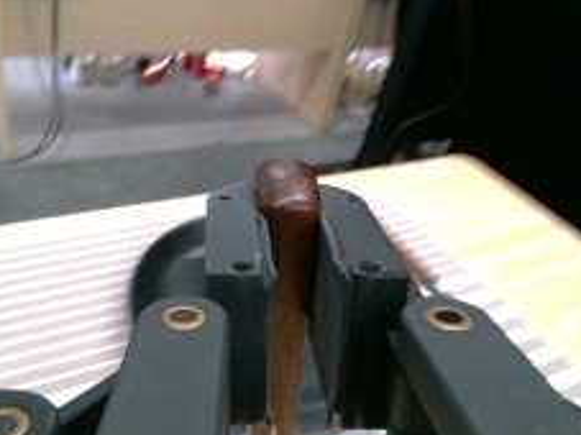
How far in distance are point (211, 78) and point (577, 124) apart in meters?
1.543

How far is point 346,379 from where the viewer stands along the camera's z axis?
3.18 inches

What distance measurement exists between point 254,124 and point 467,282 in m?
1.727

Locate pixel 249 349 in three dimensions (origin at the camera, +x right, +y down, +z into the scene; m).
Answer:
(-0.006, 0.018, 0.078)

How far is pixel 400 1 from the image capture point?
1600 millimetres

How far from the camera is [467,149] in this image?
1.669 meters

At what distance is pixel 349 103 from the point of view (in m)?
2.405

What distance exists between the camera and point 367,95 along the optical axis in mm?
2479

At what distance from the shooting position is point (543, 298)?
0.529m

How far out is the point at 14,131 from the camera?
1.776 metres

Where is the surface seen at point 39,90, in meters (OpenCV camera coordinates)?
(-0.942, -0.476, 1.986)

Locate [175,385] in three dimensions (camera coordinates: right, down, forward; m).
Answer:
(-0.012, 0.018, 0.058)

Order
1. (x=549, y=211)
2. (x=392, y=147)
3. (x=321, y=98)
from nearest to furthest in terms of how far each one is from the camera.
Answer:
1. (x=549, y=211)
2. (x=392, y=147)
3. (x=321, y=98)

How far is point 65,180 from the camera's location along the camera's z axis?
1.632m

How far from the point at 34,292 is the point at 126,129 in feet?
5.398

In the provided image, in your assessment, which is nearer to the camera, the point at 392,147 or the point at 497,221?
the point at 497,221

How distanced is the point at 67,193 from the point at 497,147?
1.224 metres

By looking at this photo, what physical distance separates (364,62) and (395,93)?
78.5 centimetres

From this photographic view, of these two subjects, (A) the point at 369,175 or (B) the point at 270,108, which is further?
(B) the point at 270,108

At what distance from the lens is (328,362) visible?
85 millimetres

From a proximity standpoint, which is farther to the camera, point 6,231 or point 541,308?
point 541,308

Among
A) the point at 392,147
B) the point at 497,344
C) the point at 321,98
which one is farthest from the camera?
the point at 321,98

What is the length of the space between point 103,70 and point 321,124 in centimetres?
93.2
